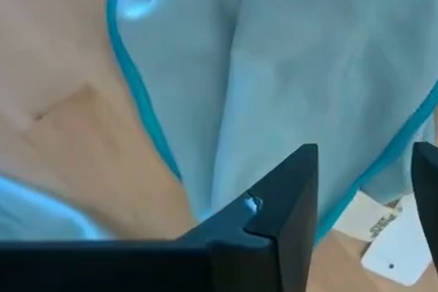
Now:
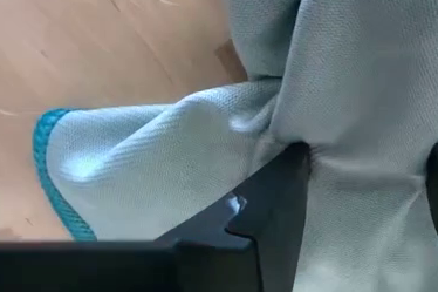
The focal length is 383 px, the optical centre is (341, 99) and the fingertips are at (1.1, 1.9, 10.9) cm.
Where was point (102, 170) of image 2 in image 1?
[150, 7]
